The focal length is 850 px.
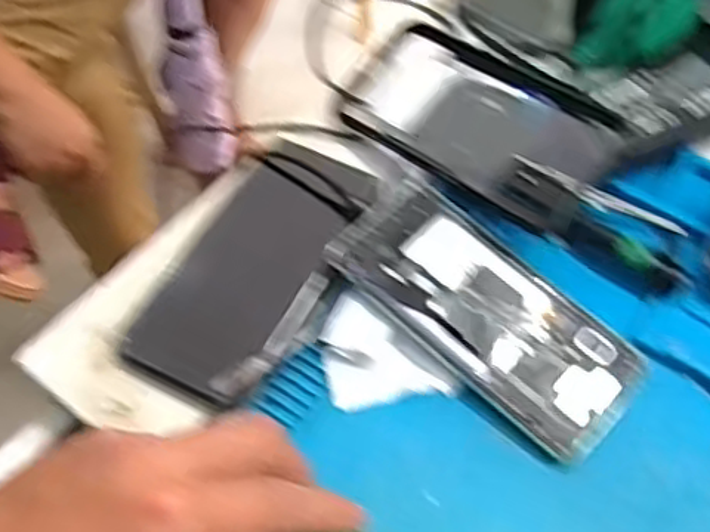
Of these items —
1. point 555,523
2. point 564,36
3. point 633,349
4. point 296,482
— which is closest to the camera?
point 296,482

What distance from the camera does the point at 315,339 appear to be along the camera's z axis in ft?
1.410

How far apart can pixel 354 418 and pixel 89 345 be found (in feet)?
0.448

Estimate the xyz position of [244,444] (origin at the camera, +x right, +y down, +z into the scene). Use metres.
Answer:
(-0.039, 0.064, 0.305)

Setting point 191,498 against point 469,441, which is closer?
point 191,498

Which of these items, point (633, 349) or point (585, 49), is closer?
point (633, 349)

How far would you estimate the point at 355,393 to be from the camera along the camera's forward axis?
16.28 inches

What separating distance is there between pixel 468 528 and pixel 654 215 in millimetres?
210

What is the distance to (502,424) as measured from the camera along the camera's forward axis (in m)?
0.404

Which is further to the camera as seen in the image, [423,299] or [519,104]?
[519,104]

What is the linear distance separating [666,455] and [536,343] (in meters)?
0.080

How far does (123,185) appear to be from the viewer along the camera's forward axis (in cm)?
92.2

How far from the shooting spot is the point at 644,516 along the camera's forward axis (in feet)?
1.252

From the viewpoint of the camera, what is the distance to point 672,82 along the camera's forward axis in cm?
48.4

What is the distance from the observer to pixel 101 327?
1.414 feet

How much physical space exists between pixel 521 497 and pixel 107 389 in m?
0.207

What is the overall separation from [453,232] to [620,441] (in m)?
0.136

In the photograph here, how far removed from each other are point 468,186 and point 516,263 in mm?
54

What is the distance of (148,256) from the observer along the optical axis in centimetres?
45.0

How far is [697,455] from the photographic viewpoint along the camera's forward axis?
395mm

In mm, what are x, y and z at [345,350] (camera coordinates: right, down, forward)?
(-5, 42, 423)

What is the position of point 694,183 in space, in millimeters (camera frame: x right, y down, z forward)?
(197, -48, 484)

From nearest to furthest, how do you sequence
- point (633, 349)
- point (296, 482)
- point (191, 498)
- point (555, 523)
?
point (191, 498) < point (296, 482) < point (555, 523) < point (633, 349)
